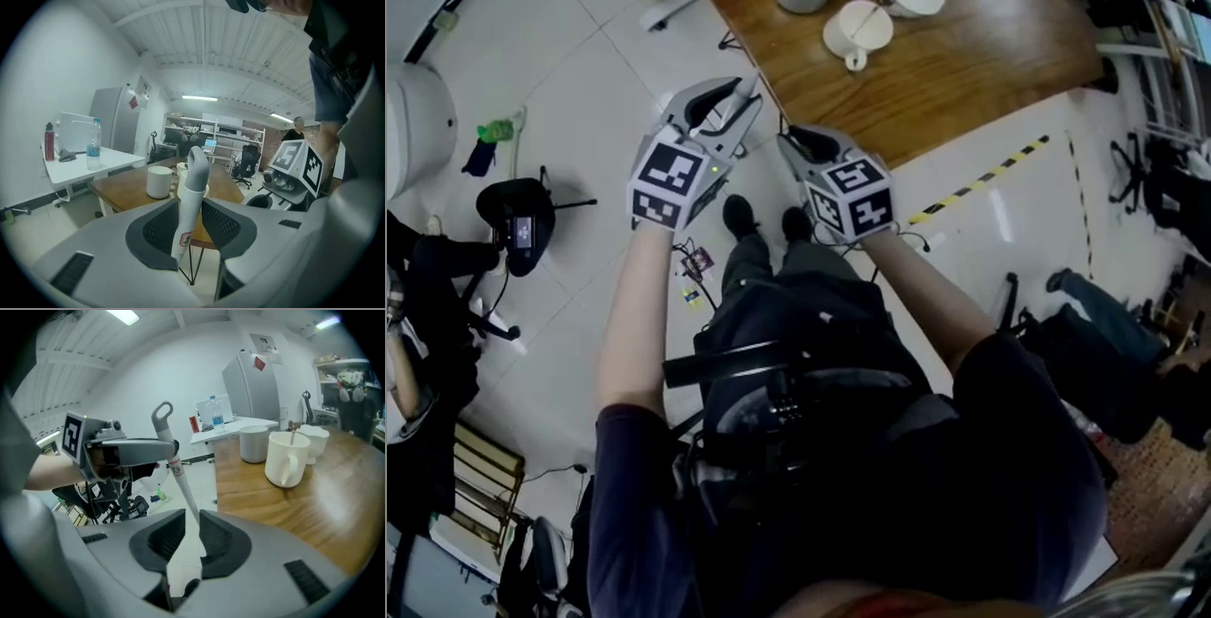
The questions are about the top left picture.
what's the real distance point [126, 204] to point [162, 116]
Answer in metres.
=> 3.48 meters
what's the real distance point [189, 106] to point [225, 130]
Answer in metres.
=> 2.13 meters
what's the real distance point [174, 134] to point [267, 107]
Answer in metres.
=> 4.20 meters
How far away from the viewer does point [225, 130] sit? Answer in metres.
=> 4.22 meters
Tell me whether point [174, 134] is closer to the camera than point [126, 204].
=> no
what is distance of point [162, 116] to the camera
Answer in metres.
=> 3.25 meters
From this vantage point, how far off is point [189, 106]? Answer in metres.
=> 4.09 meters
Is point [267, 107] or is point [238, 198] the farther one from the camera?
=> point [267, 107]
